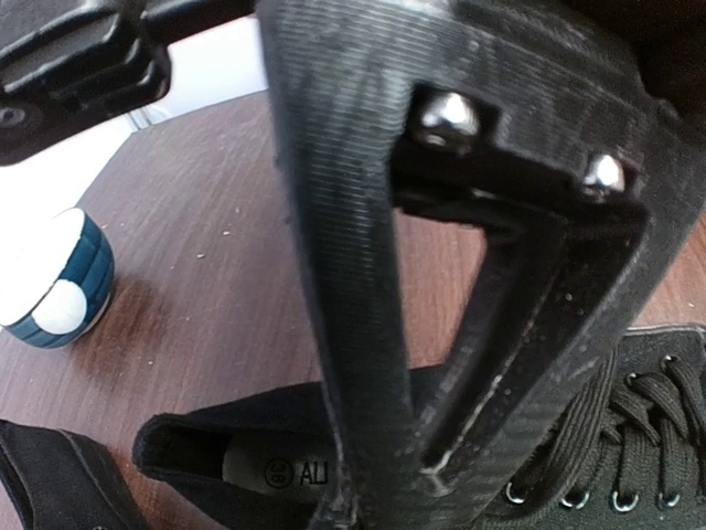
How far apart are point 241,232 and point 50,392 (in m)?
0.206

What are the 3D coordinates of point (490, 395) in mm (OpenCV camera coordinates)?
(20, 18, 53)

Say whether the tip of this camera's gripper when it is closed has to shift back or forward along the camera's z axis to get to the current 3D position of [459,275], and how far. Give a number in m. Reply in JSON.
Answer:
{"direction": "forward", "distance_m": 0.096}

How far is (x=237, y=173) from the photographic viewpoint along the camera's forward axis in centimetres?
30.4

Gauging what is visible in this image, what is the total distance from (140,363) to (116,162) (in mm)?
372

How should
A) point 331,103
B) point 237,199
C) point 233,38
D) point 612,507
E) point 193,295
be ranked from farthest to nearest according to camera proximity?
point 233,38, point 237,199, point 193,295, point 612,507, point 331,103

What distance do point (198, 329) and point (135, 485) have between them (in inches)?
4.02

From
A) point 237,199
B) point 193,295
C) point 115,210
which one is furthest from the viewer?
point 115,210

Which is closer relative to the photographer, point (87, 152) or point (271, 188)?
point (271, 188)

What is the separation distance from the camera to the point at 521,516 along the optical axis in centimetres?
8.0

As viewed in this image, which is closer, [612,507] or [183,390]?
[612,507]

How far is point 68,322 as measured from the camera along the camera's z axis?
0.653ft

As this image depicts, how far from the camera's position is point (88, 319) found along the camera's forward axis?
0.216 metres

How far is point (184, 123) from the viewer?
1.404 ft

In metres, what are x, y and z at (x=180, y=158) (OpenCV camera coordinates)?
(-0.200, -0.129, 0.361)

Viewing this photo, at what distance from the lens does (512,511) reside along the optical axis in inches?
3.26

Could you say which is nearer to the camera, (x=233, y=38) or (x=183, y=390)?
(x=183, y=390)

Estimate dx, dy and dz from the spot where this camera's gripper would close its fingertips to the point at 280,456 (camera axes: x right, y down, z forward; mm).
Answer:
(-32, 16, 35)

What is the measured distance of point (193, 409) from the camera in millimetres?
179

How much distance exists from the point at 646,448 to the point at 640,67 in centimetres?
9.8

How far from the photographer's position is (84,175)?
43.6cm

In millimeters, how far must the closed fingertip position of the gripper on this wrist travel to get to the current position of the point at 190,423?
55

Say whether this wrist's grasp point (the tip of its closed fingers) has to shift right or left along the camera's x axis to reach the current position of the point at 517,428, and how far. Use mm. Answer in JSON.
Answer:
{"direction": "right", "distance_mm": 23}

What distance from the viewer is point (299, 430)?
10.8 cm

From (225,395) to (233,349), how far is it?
0.027 metres

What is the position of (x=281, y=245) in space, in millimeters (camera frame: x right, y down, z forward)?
(-52, -19, 235)

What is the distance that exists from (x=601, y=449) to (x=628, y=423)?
0.039 feet
